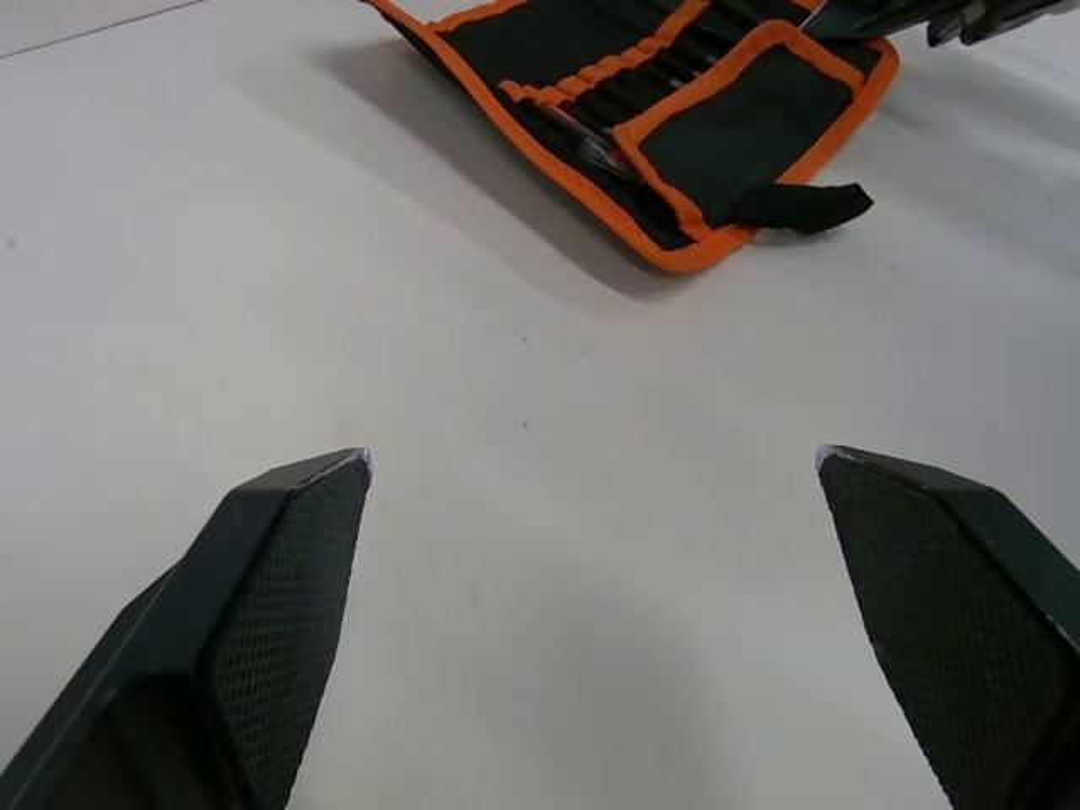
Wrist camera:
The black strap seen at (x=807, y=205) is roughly 1.6 centimeters across.
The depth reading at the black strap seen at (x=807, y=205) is 22.3 centimeters.
